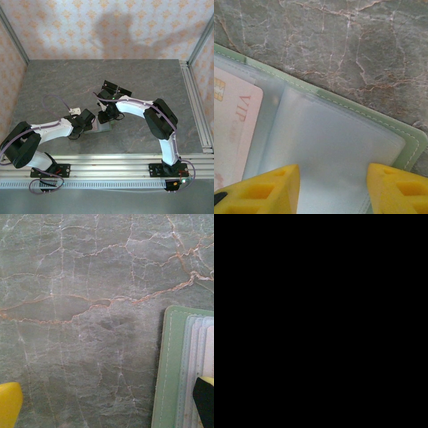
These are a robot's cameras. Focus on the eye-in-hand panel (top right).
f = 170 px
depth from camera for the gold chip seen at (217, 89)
10.0 cm

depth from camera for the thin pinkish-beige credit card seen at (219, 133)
10.8 cm

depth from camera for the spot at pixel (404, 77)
7.7 cm

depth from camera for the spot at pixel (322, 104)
8.9 cm

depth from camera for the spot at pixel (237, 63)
9.8 cm

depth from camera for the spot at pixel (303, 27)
8.5 cm

